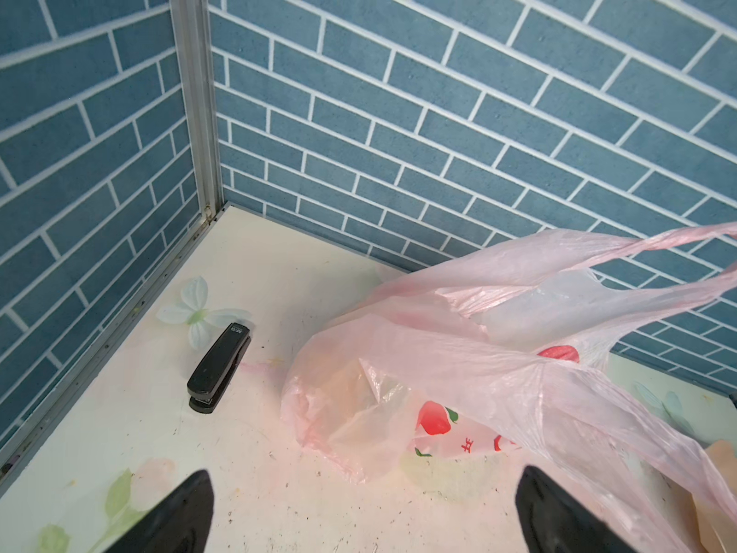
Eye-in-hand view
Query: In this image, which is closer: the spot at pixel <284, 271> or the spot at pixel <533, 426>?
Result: spot at pixel <533, 426>
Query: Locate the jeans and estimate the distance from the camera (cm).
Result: no jeans in this image
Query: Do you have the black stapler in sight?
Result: yep
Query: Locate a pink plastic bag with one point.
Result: <483, 383>
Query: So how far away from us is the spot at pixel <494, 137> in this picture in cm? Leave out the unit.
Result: 45.6
